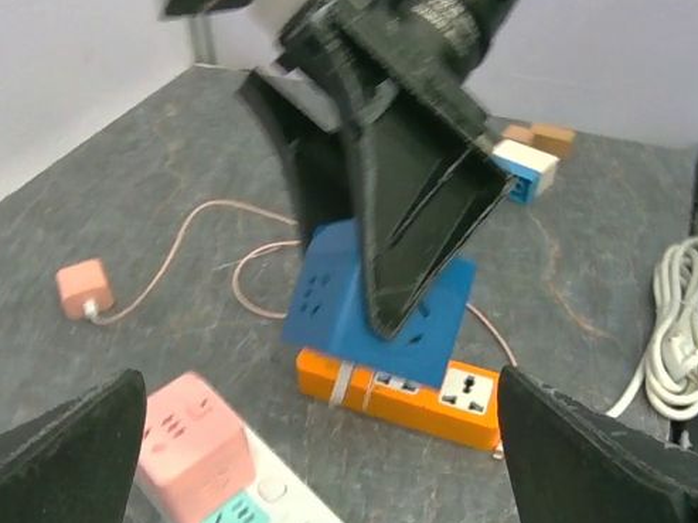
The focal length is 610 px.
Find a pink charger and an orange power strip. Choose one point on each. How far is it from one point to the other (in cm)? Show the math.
Pink charger: pixel (194, 460), depth ≈ 34.3 cm
Orange power strip: pixel (452, 413), depth ≈ 43.0 cm
Gap in the image plane ≈ 16.3 cm
Depth gap = 43.0 − 34.3 = 8.7 cm
Distance = √(gap in the image plane² + depth gap²) = √(16.3² + 8.7²) = 18.5 cm
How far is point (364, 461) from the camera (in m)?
0.440
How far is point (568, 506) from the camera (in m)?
0.105
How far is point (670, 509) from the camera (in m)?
0.074
